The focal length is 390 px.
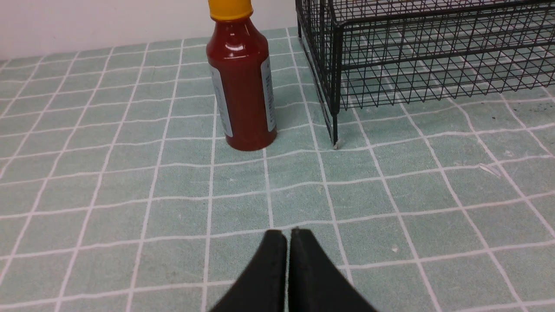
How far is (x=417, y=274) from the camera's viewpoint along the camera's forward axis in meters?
0.258

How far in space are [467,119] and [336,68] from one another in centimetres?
15.4

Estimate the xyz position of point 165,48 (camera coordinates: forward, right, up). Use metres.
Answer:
(0.536, -0.155, 0.153)

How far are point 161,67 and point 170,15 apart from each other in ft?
0.288

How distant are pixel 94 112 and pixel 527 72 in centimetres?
47.6

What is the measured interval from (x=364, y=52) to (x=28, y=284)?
0.412 meters

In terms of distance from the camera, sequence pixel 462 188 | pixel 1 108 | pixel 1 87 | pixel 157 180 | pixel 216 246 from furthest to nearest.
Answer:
pixel 1 87 > pixel 1 108 > pixel 157 180 > pixel 462 188 > pixel 216 246

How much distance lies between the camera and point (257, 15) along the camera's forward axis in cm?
54.6

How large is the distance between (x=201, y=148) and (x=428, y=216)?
0.680 feet

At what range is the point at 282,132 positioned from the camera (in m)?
0.380

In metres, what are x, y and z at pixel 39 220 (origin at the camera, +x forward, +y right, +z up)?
(0.316, -0.193, -0.048)

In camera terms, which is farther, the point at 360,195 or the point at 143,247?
the point at 360,195

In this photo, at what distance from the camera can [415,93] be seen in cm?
41.2

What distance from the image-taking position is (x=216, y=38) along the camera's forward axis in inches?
12.06

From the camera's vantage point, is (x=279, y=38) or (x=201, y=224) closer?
(x=201, y=224)

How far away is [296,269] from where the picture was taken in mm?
94

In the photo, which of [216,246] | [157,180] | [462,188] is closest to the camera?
[216,246]

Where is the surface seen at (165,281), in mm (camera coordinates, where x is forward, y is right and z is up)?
(266, -77, -82)

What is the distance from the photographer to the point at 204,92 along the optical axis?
44.5cm

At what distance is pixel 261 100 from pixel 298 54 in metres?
0.188

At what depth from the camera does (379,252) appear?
27.2 cm

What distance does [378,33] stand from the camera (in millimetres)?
528

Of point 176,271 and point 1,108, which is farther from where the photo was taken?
point 1,108
